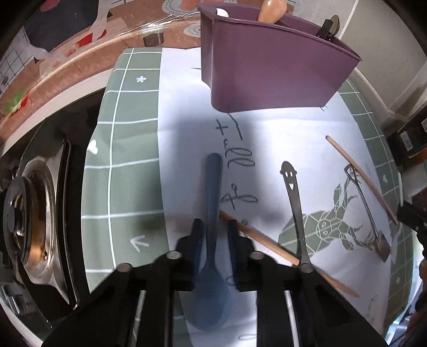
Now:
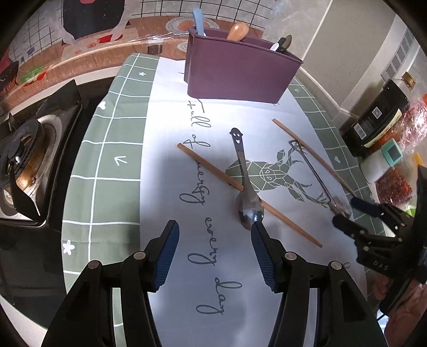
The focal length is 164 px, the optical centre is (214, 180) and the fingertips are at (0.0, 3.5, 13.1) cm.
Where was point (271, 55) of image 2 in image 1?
[320, 46]
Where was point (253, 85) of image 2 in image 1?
[299, 88]
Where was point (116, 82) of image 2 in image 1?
[106, 102]
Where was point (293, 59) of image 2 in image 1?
[349, 53]
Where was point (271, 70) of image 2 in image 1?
[321, 67]
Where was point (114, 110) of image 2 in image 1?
[110, 154]
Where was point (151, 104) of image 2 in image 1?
[163, 134]
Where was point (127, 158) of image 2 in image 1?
[147, 239]
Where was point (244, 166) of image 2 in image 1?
[299, 224]
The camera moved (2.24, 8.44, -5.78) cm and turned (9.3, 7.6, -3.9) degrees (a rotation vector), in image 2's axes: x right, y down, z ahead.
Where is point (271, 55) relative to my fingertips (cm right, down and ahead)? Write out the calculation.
In image 1: (320, 46)
Lens distortion: too large to triangulate
Depth ~ 17.9 cm
Right of the camera ~ 8.3 cm
Down from the camera ~ -18.4 cm
From the fingertips = (right, down, depth) - fingertips = (8.3, -18.4, 17.9) - (0.0, 3.5, 13.1) = (8.3, -21.9, 4.8) cm
Between the fingers? no
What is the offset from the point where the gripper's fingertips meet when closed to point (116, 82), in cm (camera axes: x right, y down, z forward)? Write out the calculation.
In image 1: (106, 102)
Lens distortion: too large to triangulate
Depth ~ 19.7 cm
Right of the camera ~ -16.0 cm
Down from the camera ~ -16.1 cm
From the fingertips = (right, down, depth) - fingertips = (-16.0, -16.1, 19.7) - (0.0, 3.5, 13.1) = (-16.0, -19.6, 6.6) cm
Between the fingers? no
